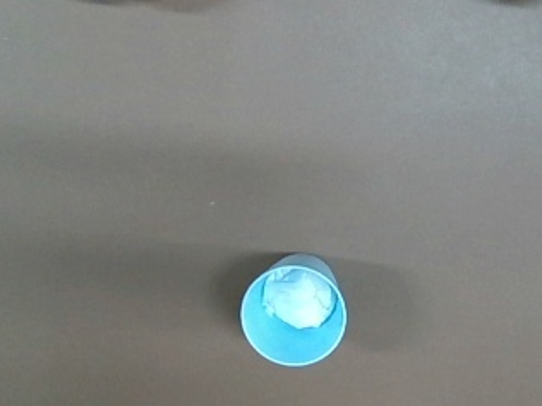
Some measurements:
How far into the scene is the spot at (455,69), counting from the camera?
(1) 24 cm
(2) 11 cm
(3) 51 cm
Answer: (3)
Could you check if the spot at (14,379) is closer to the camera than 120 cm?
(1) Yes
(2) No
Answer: (1)
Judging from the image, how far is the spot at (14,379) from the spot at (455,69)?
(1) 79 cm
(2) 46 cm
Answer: (2)
